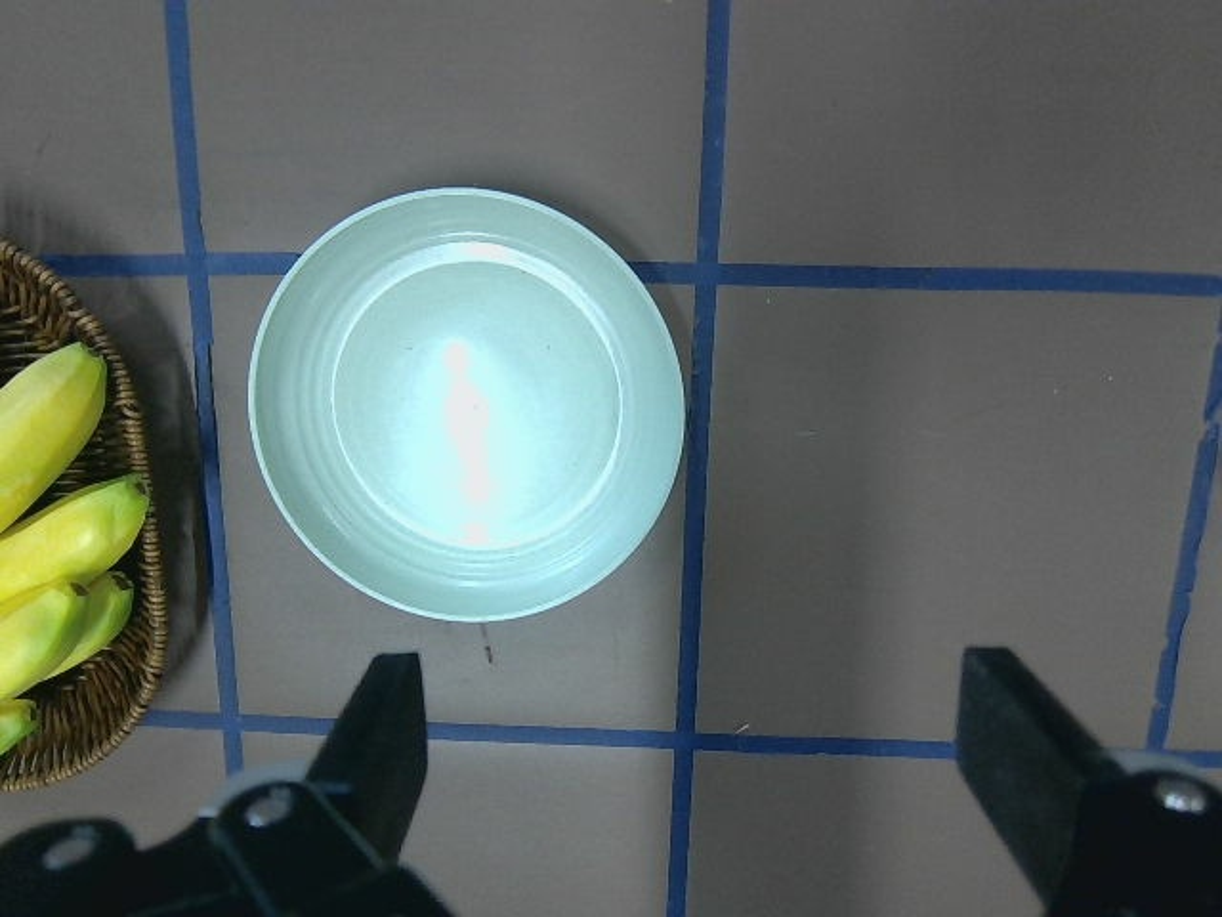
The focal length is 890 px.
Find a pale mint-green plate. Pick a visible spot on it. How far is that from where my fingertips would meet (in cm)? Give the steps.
Where the fingertips would meet: pixel (690, 672), depth ≈ 15.9 cm
Pale mint-green plate: pixel (468, 402), depth ≈ 42.1 cm
Ahead = object depth - fingertip depth = 42.1 - 15.9 = 26.2 cm
Right of the fingertips ≈ -8.6 cm
Down from the fingertips ≈ -6.4 cm
Distance = √(ahead² + right² + down²) = √(26.2² + (-8.6)² + (-6.4)²) = 28.3 cm
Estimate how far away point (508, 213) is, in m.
0.388
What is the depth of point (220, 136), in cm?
40.5
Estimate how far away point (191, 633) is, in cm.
45.8
